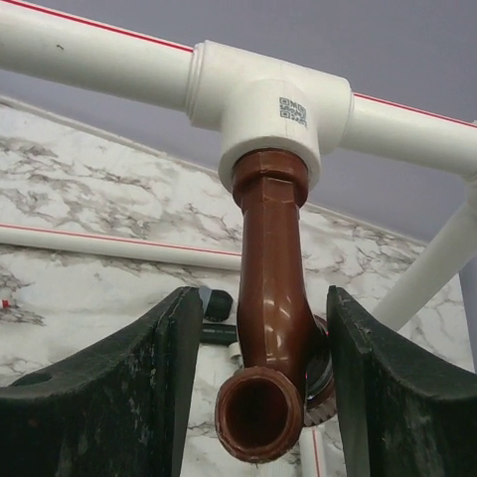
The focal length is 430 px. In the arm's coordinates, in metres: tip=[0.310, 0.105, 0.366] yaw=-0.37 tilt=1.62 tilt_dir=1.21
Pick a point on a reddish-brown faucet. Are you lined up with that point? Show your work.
Reddish-brown faucet: pixel (272, 258)
Where the gripper would land if it went straight down: (262, 295)
Offset right in the picture: about -0.003 m
Offset up in the picture: about -0.004 m
Picture right, in the arm's axes = (cos(yaw), sin(yaw)) = (cos(-0.37), sin(-0.37)) = (0.932, -0.362)
Picture up, in the arm's axes = (-sin(yaw), cos(yaw)) = (0.362, 0.932)
Move = offset right * picture right + offset up * picture up = -0.003 * (0.932, -0.362) + (-0.004) * (0.362, 0.932) = (-0.004, -0.003) m
Goal = tip + move = (0.310, 0.105) + (-0.004, -0.003) = (0.306, 0.102) m
Distance to move = sqrt((-0.004)^2 + (-0.003)^2) = 0.005 m
Lined up (within 0.02 m)? 0.005 < 0.02, so yes
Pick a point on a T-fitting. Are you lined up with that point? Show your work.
T-fitting: pixel (283, 109)
Where the gripper would land if it went straight down: (262, 295)
Offset right in the picture: about -0.004 m
Offset up in the picture: about 0.051 m
Picture right, in the arm's axes = (cos(yaw), sin(yaw)) = (cos(-0.37), sin(-0.37)) = (0.932, -0.362)
Picture up, in the arm's axes = (-sin(yaw), cos(yaw)) = (0.362, 0.932)
Move = offset right * picture right + offset up * picture up = -0.004 * (0.932, -0.362) + 0.051 * (0.362, 0.932) = (0.015, 0.049) m
Goal = tip + move = (0.310, 0.105) + (0.015, 0.049) = (0.325, 0.154) m
Distance to move = sqrt(0.015^2 + 0.049^2) = 0.051 m
Lined up (within 0.02 m)? 0.051 >= 0.02, so no
